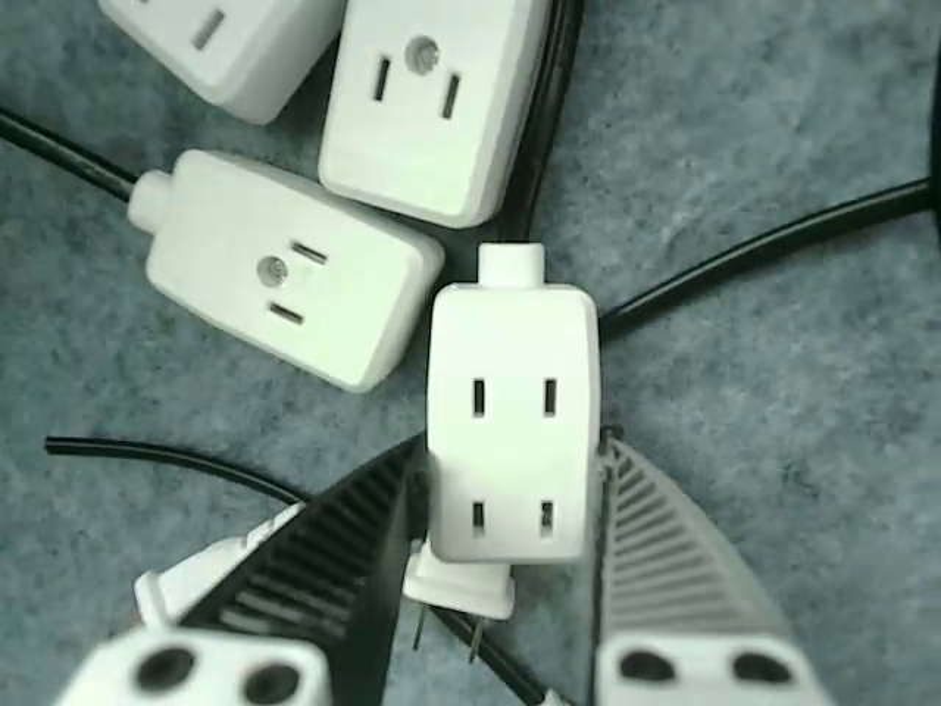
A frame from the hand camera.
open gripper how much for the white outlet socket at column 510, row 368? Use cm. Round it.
about 3 centimetres
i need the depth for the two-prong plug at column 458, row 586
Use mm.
about 124 millimetres
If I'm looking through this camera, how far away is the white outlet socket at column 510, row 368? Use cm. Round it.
about 11 centimetres
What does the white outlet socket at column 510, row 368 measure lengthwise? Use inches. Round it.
about 2 inches
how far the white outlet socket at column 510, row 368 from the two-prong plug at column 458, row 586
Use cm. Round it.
about 5 centimetres
